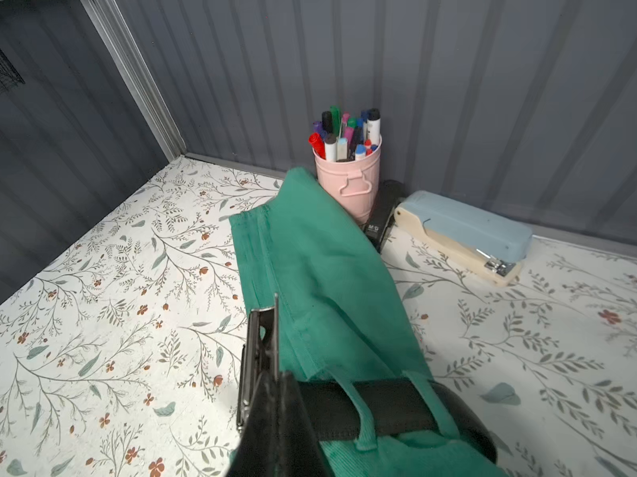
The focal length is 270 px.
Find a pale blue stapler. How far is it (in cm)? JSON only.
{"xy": [464, 234], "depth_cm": 31.7}
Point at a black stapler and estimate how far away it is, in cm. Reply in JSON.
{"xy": [380, 214], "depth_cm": 37.5}
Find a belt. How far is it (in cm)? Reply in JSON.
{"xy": [380, 407], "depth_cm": 20.2}
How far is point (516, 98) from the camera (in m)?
0.299
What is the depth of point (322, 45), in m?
0.376
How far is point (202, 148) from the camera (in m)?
0.708
